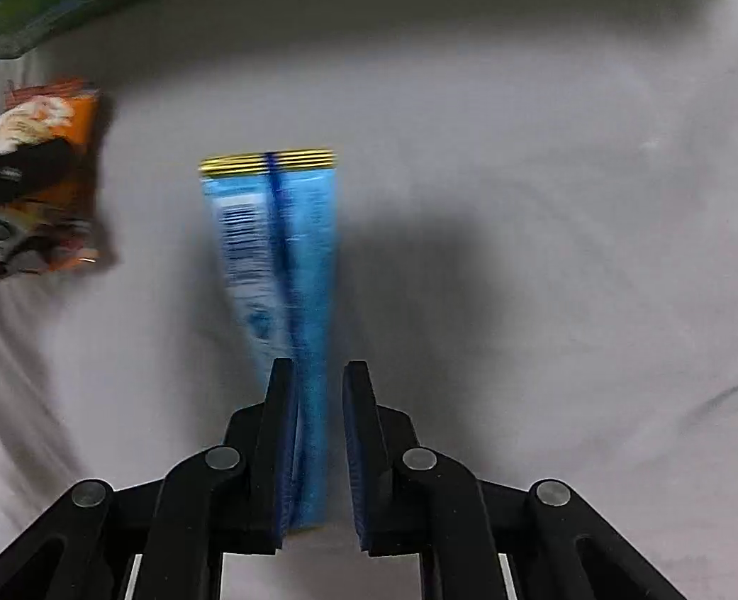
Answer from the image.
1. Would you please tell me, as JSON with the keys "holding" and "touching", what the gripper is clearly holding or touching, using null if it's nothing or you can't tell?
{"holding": null, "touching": null}
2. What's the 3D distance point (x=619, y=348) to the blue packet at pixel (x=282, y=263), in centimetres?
12.9
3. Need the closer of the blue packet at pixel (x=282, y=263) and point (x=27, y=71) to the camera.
blue packet at pixel (x=282, y=263)
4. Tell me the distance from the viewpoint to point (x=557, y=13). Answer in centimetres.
11.7
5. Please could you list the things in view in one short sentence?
There is a black gripper, a blue packet, an orange packet with a dark object over it, part of a green object and a pale cloth.
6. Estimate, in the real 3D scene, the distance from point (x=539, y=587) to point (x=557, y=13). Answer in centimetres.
16.0
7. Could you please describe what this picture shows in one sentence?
A black two-fingered gripper is positioned over a long blue packet with a gold end, lying on a pale cloth, with an orange packet to the left and part of a green object at the top left corner.
